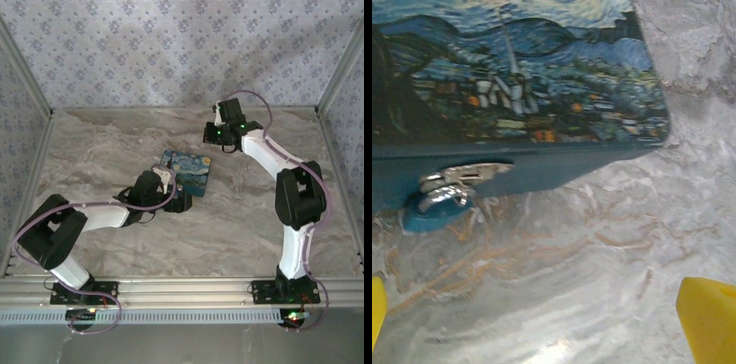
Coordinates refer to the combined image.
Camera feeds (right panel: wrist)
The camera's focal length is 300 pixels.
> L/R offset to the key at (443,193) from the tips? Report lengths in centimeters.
Left: 2.9 centimeters.
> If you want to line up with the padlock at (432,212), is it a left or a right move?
Left.
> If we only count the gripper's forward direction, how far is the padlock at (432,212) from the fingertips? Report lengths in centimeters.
2.8 centimeters.
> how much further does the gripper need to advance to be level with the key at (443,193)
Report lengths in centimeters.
1.8 centimeters.
